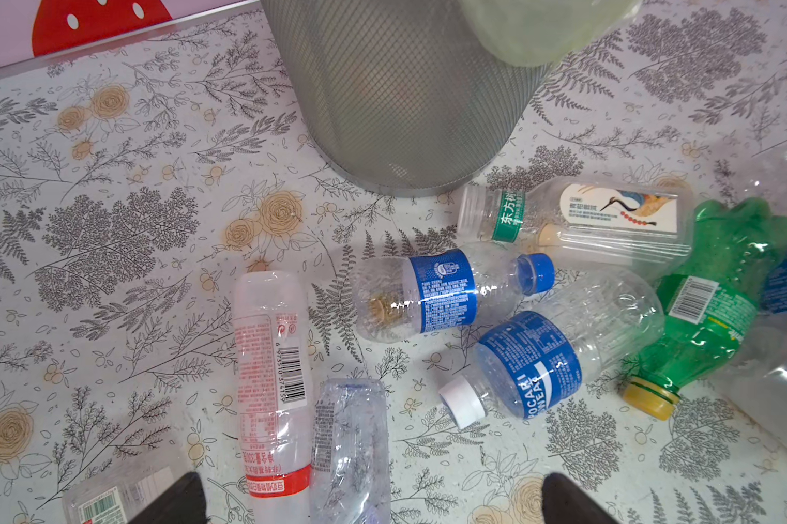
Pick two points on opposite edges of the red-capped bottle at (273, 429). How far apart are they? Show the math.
Physical size ≈ 4.8 cm
Edges: (239, 432), (312, 427)
Size in pixels = √((312 − 239)² + (432 − 427)²) = 73 px
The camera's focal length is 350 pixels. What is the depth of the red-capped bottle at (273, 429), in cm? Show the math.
Depth = focal length × physical size ÷ size in pixels = 350 × 4.8 ÷ 73 = 23.0 cm
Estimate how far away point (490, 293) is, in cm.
25.4
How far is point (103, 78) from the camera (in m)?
0.368
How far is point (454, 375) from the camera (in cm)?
29.0
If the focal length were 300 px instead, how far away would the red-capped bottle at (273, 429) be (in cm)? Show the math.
Depth = focal length × physical size ÷ size in pixels = 300 × 4.8 ÷ 73 = 19.7 cm
